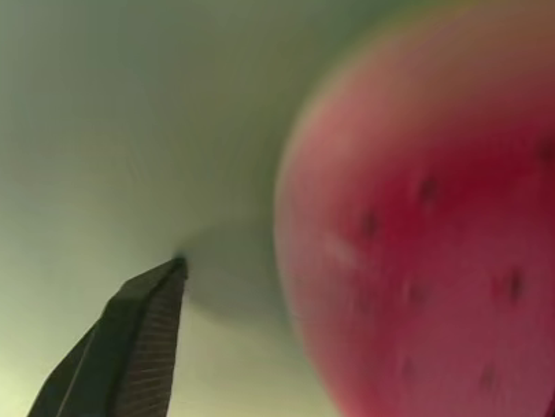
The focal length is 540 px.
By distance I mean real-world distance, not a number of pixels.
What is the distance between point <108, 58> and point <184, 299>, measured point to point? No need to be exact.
roughly 61 millimeters
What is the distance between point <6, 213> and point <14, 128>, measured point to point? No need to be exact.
roughly 20 millimeters
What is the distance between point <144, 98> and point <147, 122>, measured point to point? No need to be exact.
roughly 5 millimeters
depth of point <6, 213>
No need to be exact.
roughly 119 millimeters
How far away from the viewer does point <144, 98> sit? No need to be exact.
roughly 113 millimeters
